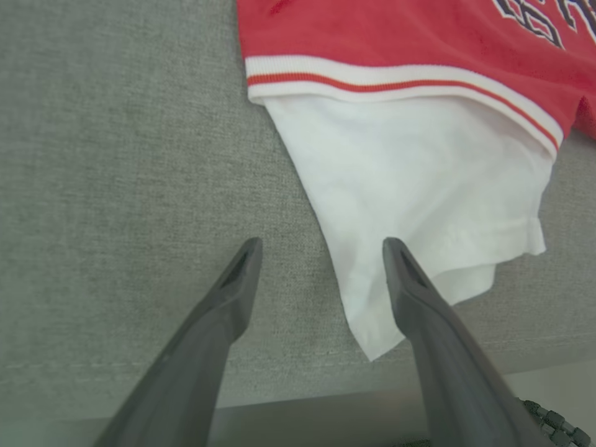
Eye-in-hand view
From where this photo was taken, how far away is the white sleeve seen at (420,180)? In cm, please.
Roughly 12.7 cm.
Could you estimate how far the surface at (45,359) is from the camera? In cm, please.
Roughly 10.3 cm.
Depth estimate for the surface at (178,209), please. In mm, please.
Roughly 105 mm.
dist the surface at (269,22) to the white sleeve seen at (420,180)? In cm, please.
Roughly 8.7 cm.
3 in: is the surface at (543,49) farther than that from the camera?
Yes.
